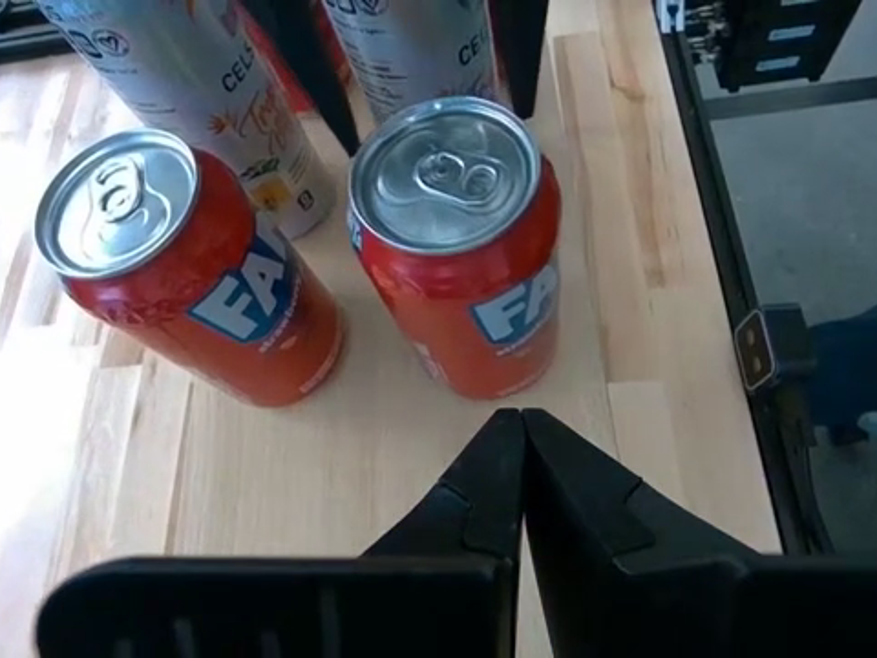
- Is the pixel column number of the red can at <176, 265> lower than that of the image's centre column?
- yes
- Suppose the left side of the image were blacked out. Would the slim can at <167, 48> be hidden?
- yes
